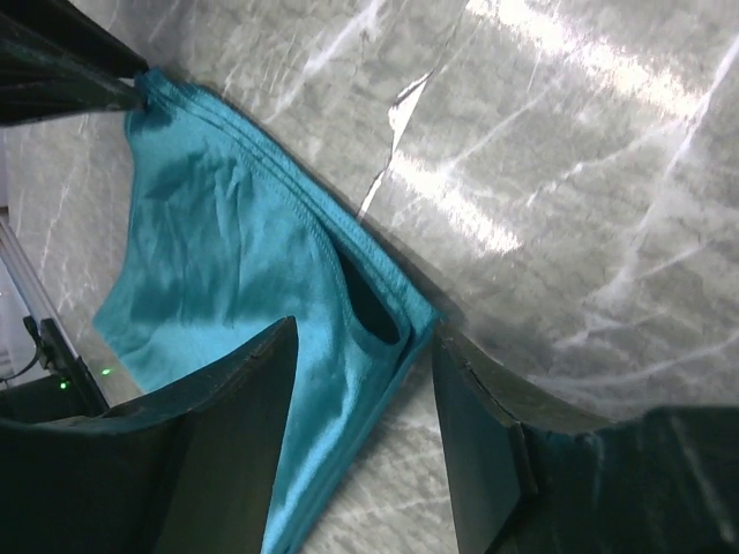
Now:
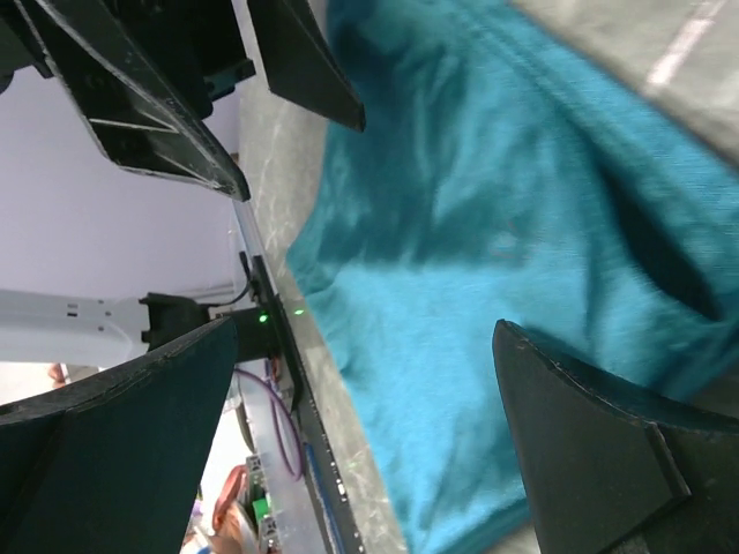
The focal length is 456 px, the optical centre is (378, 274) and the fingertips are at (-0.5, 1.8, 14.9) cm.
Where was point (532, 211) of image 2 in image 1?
[307, 281]
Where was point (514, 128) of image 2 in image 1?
[291, 225]
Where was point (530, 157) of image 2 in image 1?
[303, 245]
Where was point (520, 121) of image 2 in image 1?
[294, 221]
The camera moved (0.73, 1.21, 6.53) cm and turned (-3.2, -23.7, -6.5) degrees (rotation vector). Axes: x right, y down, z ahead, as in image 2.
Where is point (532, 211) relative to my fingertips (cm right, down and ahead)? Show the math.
Match in image 1: (307, 281)
Lens distortion: small
Without the rotation = (307, 281) rotated by (3.2, 23.7, 6.5) degrees = (500, 258)
Shift in y = 258 - 211 = 47 px
Pixels from centre = 258 - 274 = -16 px
Depth = (focal length × move down - pixels from centre × move ahead) / shift = (456 × 1.21 - (-16) × 6.53) / 47 = (551.76 - (-104.48)) / 47 = 656.24 / 47 = 14.0 cm
Right of the camera = (x - centre x) × depth / focal length = (532 - 378) × 14.0 / 456 = 4.7 cm
Down from the camera = (y - centre y) × depth / focal length = (211 - 274) × 14.0 / 456 = -1.9 cm
From the fingertips = (right, down, depth) - fingertips = (4.7, -1.9, 14.0) - (-0.5, 1.8, 14.9) = (5.2, -3.7, -0.9) cm
If I closed now, would that point be between the fingertips? no
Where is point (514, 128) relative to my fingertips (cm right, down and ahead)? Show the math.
Match in image 1: (291, 225)
Lens distortion: small
Without the rotation = (291, 225) rotated by (3.2, 23.7, 6.5) degrees = (490, 199)
Shift in y = 199 - 128 = 71 px
Pixels from centre = 199 - 274 = -75 px
Depth = (focal length × move down - pixels from centre × move ahead) / shift = (456 × 1.21 - (-75) × 6.53) / 71 = (551.76 - (-489.75)) / 71 = 1041.51 / 71 = 14.7 cm
Right of the camera = (x - centre x) × depth / focal length = (514 - 378) × 14.7 / 456 = 4.4 cm
Down from the camera = (y - centre y) × depth / focal length = (128 - 274) × 14.7 / 456 = -4.7 cm
From the fingertips = (right, down, depth) - fingertips = (4.4, -4.7, 14.7) - (-0.5, 1.8, 14.9) = (4.9, -6.5, -0.2) cm
If I closed now, would that point be between the fingertips? no
